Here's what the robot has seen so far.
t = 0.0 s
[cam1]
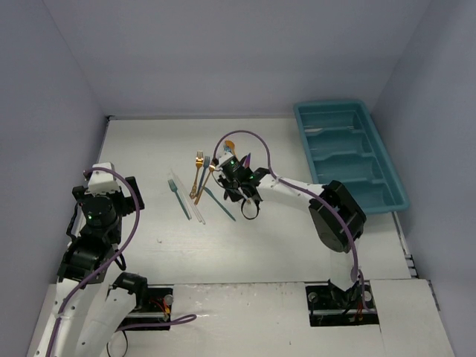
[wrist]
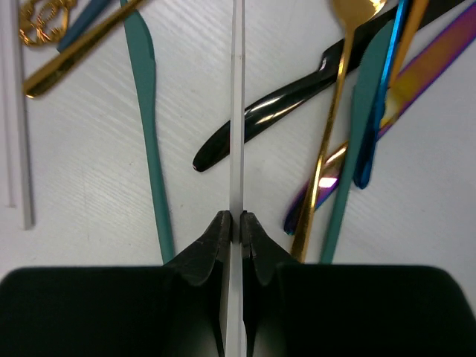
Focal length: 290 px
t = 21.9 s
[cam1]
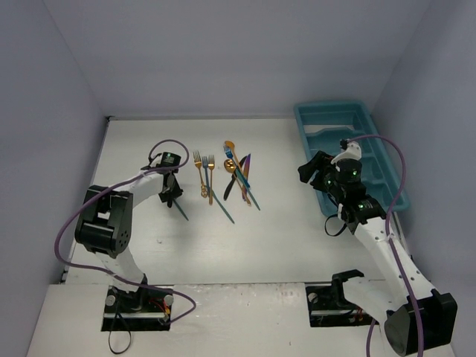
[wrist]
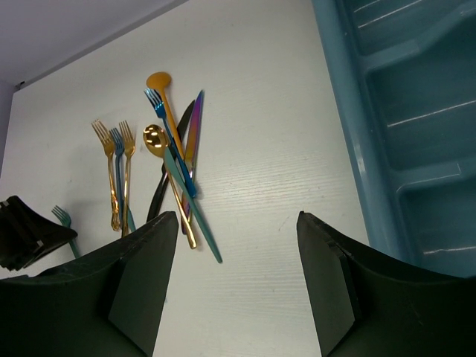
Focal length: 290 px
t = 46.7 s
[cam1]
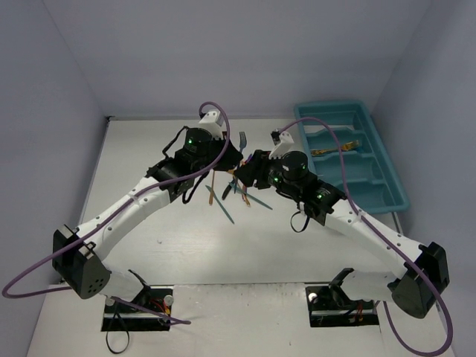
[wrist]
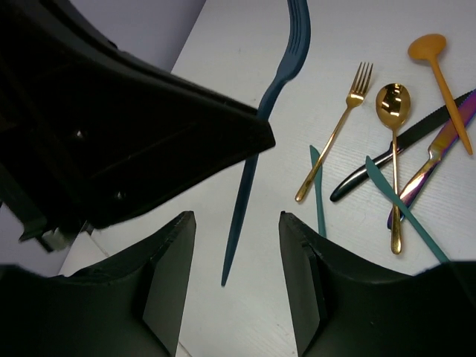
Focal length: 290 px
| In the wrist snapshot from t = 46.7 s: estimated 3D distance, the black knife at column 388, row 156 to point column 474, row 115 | 3.8 inches. |
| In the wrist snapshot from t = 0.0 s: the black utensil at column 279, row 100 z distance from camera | 6.8 inches. |
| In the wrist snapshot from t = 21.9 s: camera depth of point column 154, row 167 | 18.3 inches. |
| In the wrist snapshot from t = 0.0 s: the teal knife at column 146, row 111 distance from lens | 6.9 inches. |
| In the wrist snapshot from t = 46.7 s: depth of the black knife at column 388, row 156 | 14.0 inches. |
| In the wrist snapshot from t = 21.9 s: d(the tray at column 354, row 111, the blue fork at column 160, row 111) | 12.9 inches. |
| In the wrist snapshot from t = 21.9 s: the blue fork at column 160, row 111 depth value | 18.8 inches. |
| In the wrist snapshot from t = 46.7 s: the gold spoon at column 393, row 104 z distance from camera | 14.1 inches. |
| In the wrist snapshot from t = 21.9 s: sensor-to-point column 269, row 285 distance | 13.3 inches. |
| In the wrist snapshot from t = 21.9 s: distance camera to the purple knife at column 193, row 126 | 17.2 inches. |
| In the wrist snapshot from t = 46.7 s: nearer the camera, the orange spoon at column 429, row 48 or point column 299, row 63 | Point column 299, row 63. |
